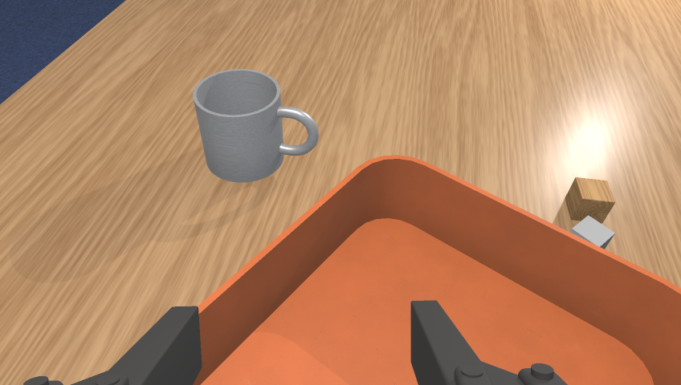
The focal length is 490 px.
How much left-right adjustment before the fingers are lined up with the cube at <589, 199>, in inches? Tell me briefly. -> Something like 9.0 inches right.
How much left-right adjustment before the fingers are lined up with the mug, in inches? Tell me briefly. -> Something like 2.5 inches left.
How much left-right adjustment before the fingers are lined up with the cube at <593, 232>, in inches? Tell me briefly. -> Something like 8.7 inches right.
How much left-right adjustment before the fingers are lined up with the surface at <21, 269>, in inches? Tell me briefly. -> Something like 9.2 inches left.
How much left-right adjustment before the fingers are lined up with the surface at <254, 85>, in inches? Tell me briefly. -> Something like 2.6 inches left.
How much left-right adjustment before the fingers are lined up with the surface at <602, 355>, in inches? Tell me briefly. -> Something like 7.8 inches right.
